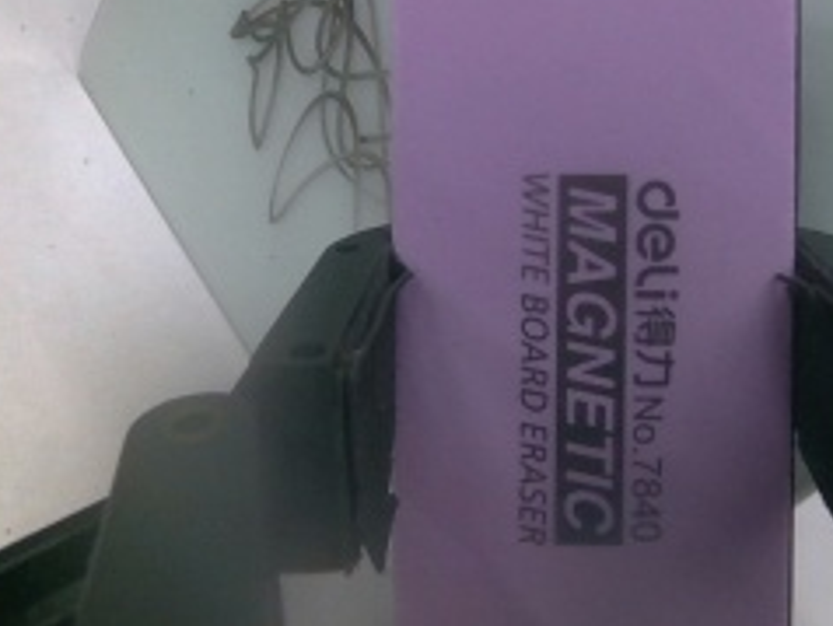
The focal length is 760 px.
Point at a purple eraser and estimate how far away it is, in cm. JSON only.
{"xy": [596, 36], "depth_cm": 8.1}
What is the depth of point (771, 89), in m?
0.080
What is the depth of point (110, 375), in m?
0.173
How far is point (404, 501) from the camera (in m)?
0.083
